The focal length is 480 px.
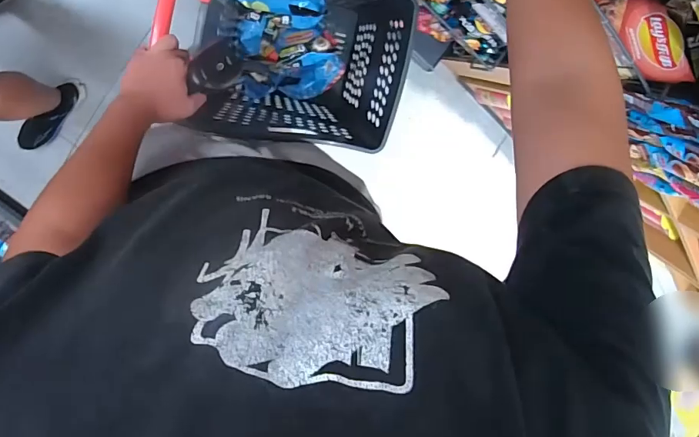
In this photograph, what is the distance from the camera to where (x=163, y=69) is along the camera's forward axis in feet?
1.89

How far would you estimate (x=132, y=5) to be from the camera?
3.852 feet

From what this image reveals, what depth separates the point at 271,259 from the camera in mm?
304

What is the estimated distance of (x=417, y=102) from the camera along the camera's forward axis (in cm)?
184.3

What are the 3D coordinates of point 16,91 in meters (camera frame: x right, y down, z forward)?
(-0.829, -0.342, 0.960)

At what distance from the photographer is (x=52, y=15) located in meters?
1.14

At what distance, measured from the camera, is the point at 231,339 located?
23.4 centimetres

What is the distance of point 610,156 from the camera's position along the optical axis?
1.008 feet

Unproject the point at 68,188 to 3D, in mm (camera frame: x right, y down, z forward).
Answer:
(-264, -30, 391)

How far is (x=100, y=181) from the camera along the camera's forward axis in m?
0.41

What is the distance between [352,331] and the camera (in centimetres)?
26.0

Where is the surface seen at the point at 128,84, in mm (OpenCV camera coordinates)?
(-276, -177, 543)
